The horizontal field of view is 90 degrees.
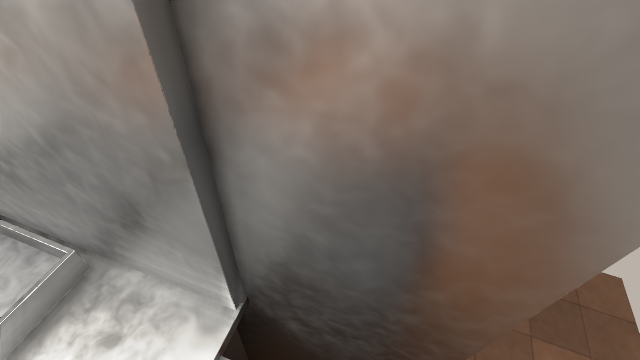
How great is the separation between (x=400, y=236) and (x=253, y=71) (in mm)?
320

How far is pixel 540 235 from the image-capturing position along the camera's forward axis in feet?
1.313

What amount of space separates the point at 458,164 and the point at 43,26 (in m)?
0.510

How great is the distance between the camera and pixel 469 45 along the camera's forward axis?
0.280 metres

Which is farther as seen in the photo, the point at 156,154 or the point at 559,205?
the point at 156,154

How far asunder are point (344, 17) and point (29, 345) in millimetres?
1069

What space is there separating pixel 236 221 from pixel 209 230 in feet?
0.195

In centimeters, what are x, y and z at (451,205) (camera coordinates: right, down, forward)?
(17.2, 3.3, 41.6)

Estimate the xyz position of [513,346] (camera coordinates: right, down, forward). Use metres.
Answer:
(1.037, 0.893, 1.710)

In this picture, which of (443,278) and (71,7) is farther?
(443,278)

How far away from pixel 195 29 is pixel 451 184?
353 millimetres

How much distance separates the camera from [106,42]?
1.169 ft

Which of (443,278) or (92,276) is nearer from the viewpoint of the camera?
(443,278)

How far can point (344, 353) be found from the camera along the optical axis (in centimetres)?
98.5

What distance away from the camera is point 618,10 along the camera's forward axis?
232 millimetres

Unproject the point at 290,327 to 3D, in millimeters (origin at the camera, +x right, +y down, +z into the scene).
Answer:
(-92, 458, 990)

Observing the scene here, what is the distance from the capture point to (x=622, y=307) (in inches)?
74.91

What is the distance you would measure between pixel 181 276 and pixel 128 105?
1.852 feet

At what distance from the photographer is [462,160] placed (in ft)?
1.193

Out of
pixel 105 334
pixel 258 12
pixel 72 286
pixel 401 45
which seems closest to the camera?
pixel 401 45

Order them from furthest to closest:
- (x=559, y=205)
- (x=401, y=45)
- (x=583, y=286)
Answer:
(x=583, y=286), (x=559, y=205), (x=401, y=45)

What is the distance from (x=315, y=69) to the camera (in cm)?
34.8

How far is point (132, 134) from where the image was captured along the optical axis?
0.464m
